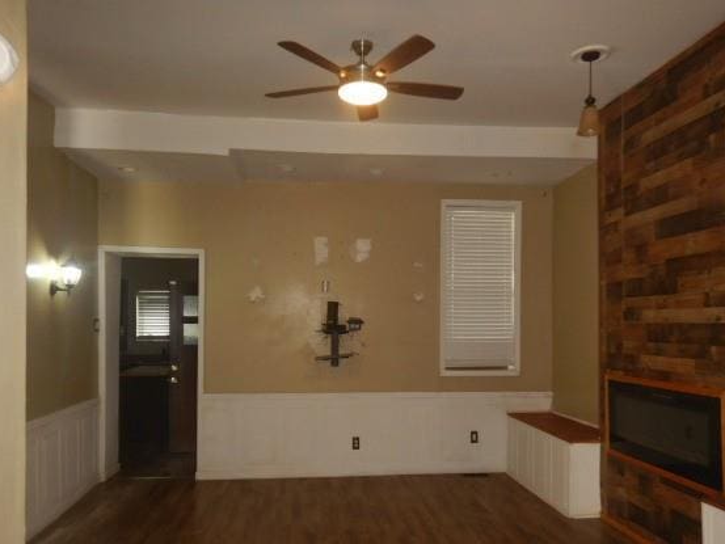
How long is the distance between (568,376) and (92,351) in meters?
4.65

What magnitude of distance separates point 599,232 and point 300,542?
11.0 ft

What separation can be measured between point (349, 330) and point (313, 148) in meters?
1.99

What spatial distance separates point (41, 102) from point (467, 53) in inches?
128

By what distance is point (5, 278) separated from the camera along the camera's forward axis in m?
1.84

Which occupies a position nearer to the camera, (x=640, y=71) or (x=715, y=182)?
(x=715, y=182)

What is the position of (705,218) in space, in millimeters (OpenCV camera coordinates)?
(2028, -317, 3395)

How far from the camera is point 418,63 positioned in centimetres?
385

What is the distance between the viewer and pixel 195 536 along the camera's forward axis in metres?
4.36

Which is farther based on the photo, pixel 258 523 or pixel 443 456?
pixel 443 456

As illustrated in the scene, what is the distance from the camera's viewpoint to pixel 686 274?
140 inches

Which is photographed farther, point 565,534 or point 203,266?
point 203,266

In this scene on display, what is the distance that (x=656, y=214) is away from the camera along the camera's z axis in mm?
3889

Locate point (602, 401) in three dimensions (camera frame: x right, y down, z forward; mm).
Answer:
(1894, 1024, 4547)

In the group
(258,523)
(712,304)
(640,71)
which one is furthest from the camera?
(258,523)

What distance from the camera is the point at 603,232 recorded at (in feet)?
15.1

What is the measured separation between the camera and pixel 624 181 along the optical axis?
430 cm

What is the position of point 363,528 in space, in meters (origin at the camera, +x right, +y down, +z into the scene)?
(0.01, 2.00, 4.51)

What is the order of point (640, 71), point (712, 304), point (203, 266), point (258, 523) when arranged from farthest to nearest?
point (203, 266), point (258, 523), point (640, 71), point (712, 304)

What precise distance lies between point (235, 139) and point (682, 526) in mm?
4267

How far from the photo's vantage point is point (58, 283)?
4.73 meters

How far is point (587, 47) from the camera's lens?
141 inches

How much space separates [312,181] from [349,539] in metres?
3.44
